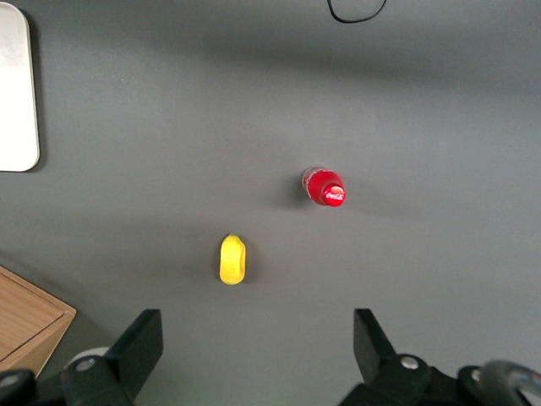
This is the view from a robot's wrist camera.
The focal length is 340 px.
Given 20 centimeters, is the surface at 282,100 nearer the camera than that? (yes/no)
No.

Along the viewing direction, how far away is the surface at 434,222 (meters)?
Roughly 0.620 meters.

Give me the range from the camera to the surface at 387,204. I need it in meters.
Roughly 0.608 meters.

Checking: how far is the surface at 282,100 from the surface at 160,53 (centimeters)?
Roughly 20.9 centimeters.

